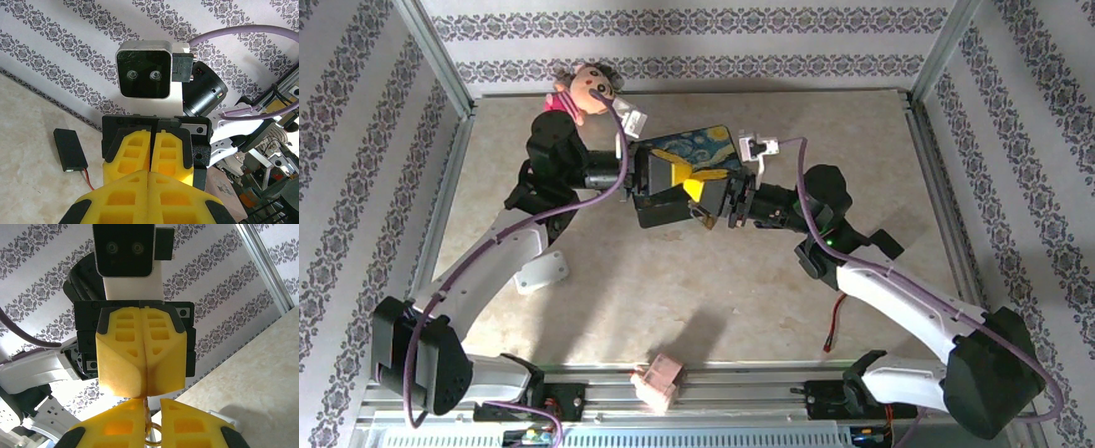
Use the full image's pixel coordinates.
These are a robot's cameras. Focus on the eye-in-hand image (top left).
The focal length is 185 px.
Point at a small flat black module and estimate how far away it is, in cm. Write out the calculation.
Location: (70, 149)
Edge pixels: (57, 152), (80, 146)
Apparent size = sqrt((80 - 57)^2 + (152 - 146)^2) = 24 px
Real size ≈ 6.7 cm
Depth = focal length * real size / apparent size = 185 * 6.7 / 24 = 51.6 cm
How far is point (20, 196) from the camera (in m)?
0.38
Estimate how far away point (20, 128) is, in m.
0.51
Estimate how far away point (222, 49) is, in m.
0.65
